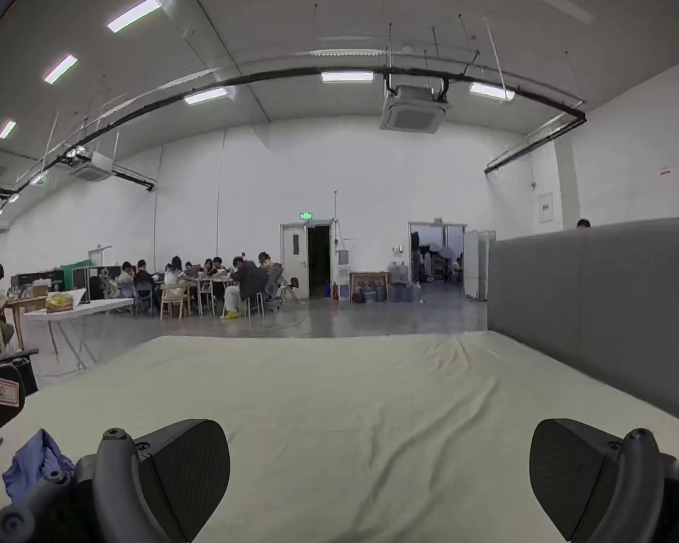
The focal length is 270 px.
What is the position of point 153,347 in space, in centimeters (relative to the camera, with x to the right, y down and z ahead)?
(-99.5, 36.9, 119.3)

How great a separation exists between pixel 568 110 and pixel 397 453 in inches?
219.65

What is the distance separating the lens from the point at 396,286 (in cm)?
666.5

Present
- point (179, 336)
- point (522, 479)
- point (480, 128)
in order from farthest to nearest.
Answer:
point (480, 128) → point (179, 336) → point (522, 479)

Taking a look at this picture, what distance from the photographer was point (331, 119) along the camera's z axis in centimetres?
734.1

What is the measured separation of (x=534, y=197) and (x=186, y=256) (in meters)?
11.10

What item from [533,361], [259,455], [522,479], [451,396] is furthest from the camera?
[533,361]

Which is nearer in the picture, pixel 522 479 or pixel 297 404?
pixel 522 479

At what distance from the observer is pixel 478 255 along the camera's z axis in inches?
246.38

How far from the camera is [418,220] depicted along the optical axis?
7.31 metres

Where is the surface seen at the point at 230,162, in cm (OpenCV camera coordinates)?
(-335.4, -330.1, 750.5)

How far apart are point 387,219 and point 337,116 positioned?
3541 mm

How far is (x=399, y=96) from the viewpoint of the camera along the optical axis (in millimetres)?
3469

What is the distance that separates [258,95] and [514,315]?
7549 millimetres

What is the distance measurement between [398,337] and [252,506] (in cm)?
112.4

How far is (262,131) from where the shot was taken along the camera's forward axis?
6.95m

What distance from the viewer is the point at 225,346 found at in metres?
1.25

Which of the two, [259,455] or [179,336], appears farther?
[179,336]

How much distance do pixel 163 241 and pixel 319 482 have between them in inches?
363.57

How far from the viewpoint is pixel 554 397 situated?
0.53 metres

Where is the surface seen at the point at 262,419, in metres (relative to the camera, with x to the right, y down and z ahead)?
(-0.202, 0.358, 0.591)

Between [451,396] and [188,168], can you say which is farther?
[188,168]

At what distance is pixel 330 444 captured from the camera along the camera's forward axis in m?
0.48
